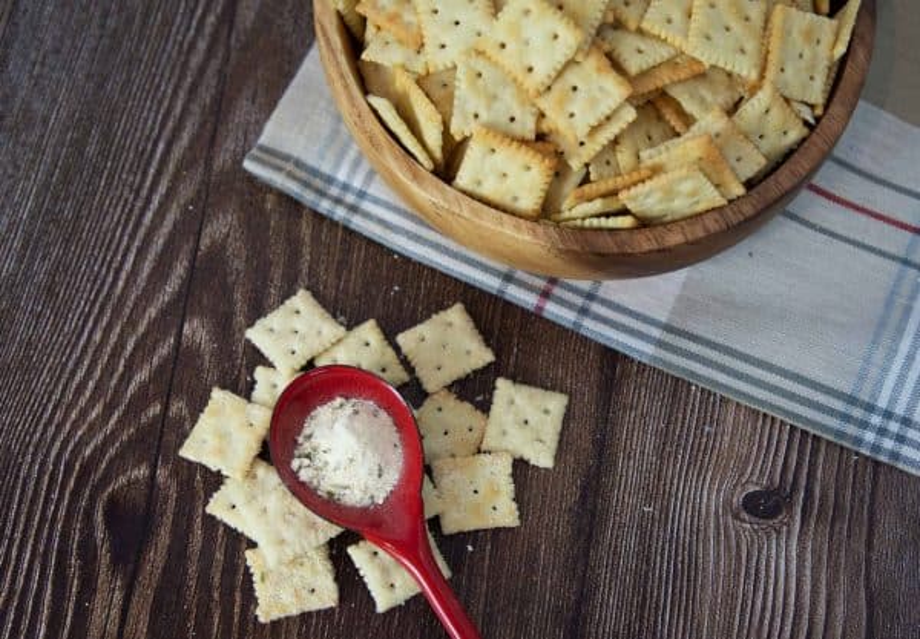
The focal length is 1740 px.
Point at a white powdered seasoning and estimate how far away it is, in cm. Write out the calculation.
Location: (348, 452)
Endpoints: (310, 414), (390, 491)
Size in the image = sqrt((390 - 310)^2 + (491 - 414)^2) = 111 px
True size ≈ 3.6 cm
Depth = focal length * true size / size in the image = 1740 * 3.6 / 111 = 56.4 cm
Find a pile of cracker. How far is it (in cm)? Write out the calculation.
Location: (440, 428)
Endpoints: (207, 507), (563, 394)
Size in the image = sqrt((563 - 207)^2 + (507 - 394)^2) = 374 px
True size ≈ 12.5 cm
Depth = focal length * true size / size in the image = 1740 * 12.5 / 374 = 58.2 cm
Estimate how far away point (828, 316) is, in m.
0.595
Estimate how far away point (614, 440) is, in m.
0.589
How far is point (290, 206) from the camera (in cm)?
60.9
